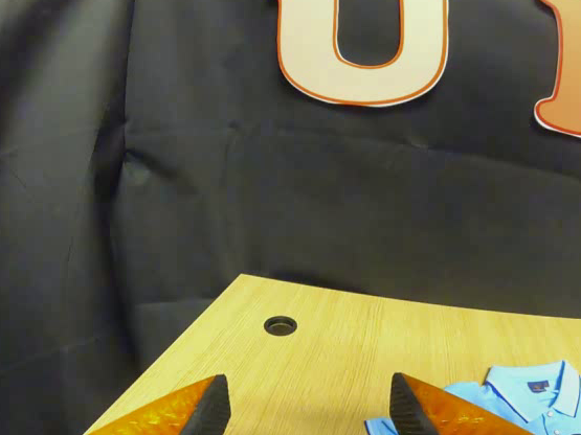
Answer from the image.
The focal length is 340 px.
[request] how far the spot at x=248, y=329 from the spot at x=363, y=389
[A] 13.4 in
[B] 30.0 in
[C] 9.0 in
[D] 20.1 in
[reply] [C]
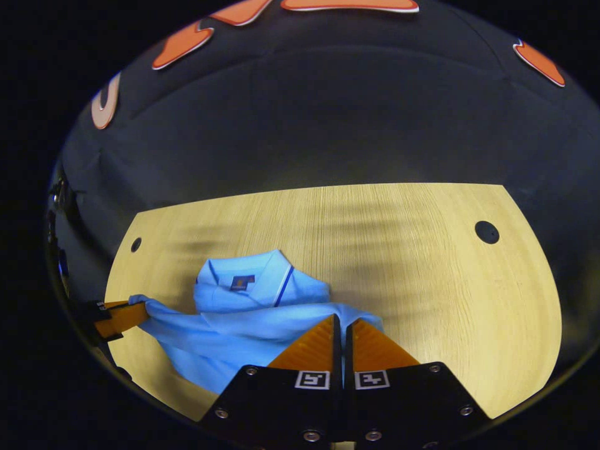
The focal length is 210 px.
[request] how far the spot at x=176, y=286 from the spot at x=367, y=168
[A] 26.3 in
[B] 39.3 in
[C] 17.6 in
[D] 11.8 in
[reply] [C]
